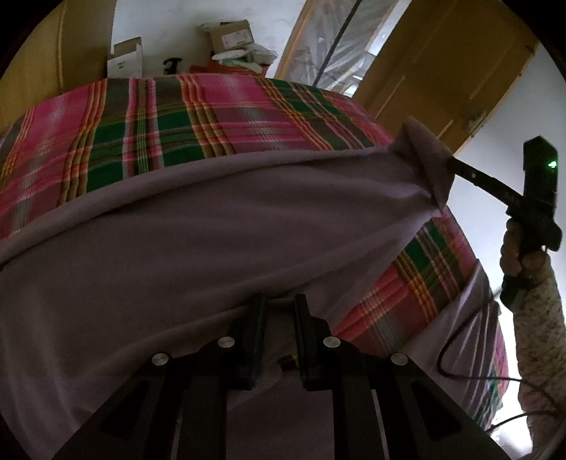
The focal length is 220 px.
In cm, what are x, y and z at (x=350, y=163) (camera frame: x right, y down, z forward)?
(7.4, -8.7, 21.9)

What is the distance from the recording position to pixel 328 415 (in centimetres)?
10.7

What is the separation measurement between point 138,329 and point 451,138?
1408 mm

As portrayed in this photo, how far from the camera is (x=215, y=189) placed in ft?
0.494

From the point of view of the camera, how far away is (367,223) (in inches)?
7.37

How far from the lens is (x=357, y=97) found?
145.2cm

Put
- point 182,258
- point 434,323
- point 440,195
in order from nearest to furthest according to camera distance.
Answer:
point 182,258
point 434,323
point 440,195

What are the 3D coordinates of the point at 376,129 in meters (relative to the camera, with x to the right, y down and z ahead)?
(0.189, -0.226, 0.363)

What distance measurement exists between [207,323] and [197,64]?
4.004ft

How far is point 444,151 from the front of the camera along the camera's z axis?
0.199m

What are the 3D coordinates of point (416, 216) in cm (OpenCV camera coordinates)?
(15.3, -3.1, 21.5)

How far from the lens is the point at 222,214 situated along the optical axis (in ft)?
0.474

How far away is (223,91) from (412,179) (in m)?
0.284

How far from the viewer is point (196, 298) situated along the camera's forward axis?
0.114m

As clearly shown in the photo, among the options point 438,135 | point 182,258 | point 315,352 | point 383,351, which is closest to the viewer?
point 315,352

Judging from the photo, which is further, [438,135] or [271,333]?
[438,135]

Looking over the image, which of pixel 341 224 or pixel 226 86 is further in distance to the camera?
pixel 226 86

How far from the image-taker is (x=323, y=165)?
0.662 feet

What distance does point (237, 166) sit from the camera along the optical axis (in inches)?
6.27

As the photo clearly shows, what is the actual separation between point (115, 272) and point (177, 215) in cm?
5.6

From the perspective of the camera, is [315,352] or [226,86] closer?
[315,352]

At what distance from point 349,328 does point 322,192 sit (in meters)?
0.112

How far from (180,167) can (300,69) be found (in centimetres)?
163.1
